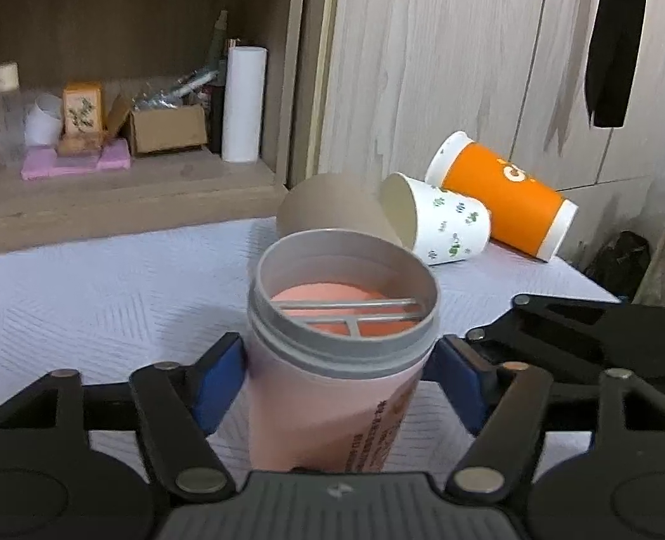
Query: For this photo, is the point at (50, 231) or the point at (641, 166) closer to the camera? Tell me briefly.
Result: The point at (50, 231) is nearer.
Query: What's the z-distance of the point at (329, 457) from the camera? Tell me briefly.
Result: 5.6 inches.
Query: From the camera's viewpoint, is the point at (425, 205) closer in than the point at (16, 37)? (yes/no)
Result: Yes
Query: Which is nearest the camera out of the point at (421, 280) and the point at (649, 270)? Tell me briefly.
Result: the point at (421, 280)
